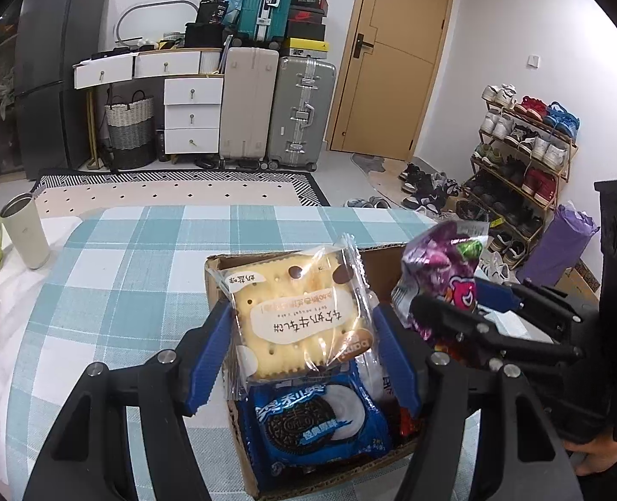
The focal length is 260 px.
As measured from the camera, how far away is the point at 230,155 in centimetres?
172.3

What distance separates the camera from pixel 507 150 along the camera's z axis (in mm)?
1691

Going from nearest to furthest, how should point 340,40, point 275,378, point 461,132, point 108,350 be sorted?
point 275,378
point 108,350
point 340,40
point 461,132

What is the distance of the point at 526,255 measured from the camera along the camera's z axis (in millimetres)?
1578

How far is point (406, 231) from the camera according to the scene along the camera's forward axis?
565 millimetres

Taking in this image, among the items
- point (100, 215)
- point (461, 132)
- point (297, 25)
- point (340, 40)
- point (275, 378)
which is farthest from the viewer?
point (461, 132)

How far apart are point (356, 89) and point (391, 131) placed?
27.82 inches

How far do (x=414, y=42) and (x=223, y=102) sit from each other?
2.349m

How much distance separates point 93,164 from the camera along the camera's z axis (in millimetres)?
1670

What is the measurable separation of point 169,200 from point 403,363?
1631 mm

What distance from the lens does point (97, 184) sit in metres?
1.470

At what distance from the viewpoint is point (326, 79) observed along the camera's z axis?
151.5cm

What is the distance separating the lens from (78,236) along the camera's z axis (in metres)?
0.345

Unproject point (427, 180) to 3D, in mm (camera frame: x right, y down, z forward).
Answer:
(1207, -699, 2406)

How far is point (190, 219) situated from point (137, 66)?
64.34 inches

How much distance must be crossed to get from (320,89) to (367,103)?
1288mm

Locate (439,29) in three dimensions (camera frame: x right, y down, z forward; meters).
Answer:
(1.603, -2.621, 2.003)

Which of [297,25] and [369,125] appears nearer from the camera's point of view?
[297,25]

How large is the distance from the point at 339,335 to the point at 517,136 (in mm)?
2316

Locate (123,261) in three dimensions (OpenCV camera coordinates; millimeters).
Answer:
(-289, 21, 339)

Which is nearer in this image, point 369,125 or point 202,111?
point 202,111

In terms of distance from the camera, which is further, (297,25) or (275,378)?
(297,25)

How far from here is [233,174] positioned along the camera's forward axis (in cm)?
176.2
